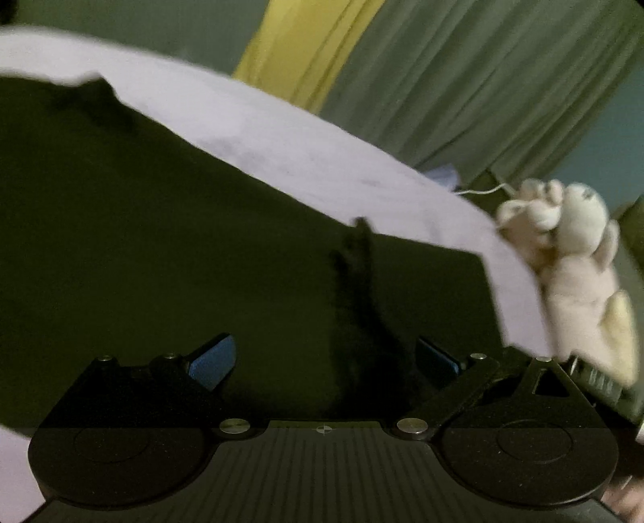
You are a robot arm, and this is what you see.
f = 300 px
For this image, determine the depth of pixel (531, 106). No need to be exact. The depth is 109 centimeters.
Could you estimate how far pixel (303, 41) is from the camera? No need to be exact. It's about 83 centimeters away.
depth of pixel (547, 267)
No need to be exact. Roughly 61 centimeters.
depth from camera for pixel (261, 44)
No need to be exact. The depth is 80 centimeters.
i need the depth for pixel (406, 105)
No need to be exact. I'd estimate 114 centimeters.
